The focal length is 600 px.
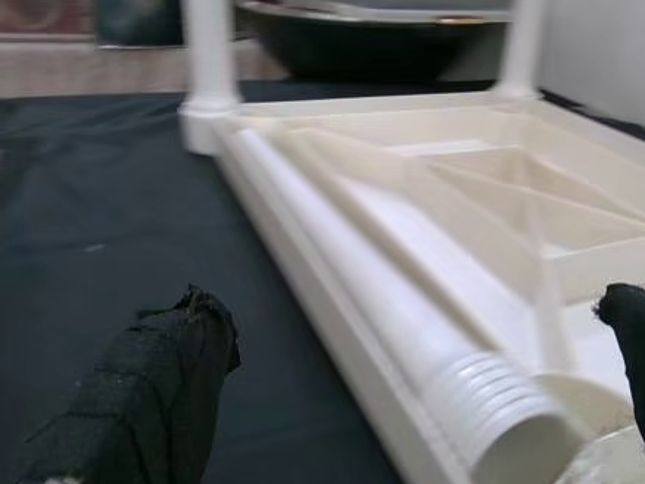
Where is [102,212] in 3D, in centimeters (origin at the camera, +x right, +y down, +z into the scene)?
(-14.8, -1.9, 42.4)

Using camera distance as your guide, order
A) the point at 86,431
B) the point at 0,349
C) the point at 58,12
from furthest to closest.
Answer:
the point at 58,12 > the point at 0,349 > the point at 86,431

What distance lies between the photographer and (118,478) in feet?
0.216

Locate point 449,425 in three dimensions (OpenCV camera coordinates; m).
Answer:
(0.044, 0.063, 0.202)

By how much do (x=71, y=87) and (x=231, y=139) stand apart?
1.975ft

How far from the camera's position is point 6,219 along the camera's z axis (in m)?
0.412

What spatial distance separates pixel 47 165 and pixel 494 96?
41.7 cm

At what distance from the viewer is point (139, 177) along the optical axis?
48.1cm

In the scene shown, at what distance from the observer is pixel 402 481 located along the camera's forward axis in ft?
0.736

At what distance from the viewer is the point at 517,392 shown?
0.196 m

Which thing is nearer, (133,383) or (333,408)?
(133,383)

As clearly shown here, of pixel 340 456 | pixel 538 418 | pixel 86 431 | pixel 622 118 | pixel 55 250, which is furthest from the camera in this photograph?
pixel 622 118

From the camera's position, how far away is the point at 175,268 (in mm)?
361

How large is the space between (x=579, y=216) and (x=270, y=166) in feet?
0.696

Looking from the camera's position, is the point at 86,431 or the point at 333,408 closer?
the point at 86,431

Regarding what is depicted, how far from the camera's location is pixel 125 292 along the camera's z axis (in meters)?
0.338

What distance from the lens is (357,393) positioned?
0.259 meters

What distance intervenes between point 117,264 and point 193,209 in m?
0.082

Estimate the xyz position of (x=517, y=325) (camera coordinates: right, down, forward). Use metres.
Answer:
(0.100, 0.043, 0.300)

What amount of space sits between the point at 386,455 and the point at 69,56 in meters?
0.914

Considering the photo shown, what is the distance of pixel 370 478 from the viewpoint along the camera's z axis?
22.3cm

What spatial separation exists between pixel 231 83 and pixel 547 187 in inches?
11.32

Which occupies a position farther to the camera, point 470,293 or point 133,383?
point 470,293
